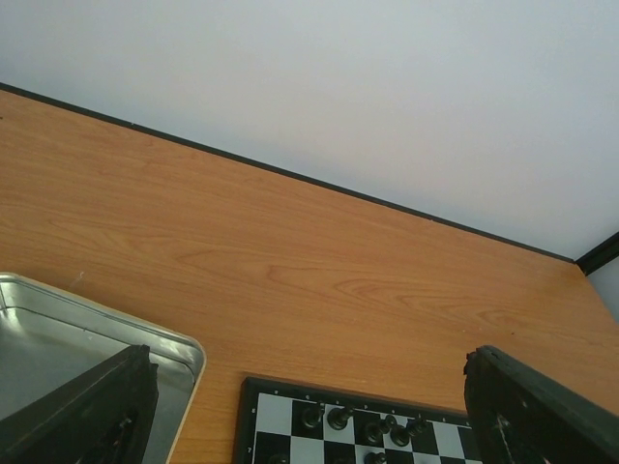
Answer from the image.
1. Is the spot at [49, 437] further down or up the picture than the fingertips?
Down
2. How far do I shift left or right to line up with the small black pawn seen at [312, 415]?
Right: 0.1 inches
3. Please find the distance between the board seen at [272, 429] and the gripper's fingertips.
10.7 inches
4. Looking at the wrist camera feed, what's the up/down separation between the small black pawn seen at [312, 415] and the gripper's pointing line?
Down: 8.9 inches
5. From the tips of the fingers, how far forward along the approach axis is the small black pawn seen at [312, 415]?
6.8 inches
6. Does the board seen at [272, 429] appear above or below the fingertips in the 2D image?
Below
